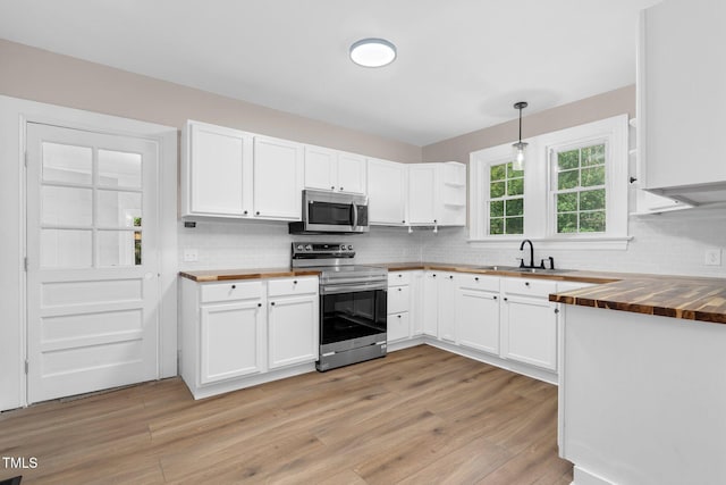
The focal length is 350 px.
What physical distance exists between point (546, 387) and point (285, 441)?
2.12m

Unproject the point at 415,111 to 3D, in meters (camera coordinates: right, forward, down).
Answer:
(0.56, 3.78, -1.39)

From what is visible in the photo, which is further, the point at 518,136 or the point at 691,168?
the point at 518,136

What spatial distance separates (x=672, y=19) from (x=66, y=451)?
11.2ft

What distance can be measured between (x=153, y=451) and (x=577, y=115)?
431cm

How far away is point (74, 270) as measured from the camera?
2703 mm

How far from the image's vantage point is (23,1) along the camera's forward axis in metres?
2.11

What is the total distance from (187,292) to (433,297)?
2489mm

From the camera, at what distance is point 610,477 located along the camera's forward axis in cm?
161

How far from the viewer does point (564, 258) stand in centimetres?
354

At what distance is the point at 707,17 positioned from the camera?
1139 mm

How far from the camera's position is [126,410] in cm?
248

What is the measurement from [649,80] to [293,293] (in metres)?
2.66

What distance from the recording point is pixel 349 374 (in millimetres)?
3178

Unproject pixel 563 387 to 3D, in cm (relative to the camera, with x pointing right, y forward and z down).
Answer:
(100, 176, 72)

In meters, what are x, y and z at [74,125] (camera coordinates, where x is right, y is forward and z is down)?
(-2.21, 2.71, -0.89)

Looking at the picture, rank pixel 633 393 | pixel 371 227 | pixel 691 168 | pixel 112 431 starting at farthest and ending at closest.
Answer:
pixel 371 227 → pixel 112 431 → pixel 633 393 → pixel 691 168

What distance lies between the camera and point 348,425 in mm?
2283

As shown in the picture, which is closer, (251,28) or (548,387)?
(251,28)

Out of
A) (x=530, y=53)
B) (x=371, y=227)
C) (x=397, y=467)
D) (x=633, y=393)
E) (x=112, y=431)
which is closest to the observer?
(x=633, y=393)

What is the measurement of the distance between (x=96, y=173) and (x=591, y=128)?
14.2ft

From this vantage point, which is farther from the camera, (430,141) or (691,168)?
(430,141)

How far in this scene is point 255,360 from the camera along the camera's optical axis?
2887 millimetres
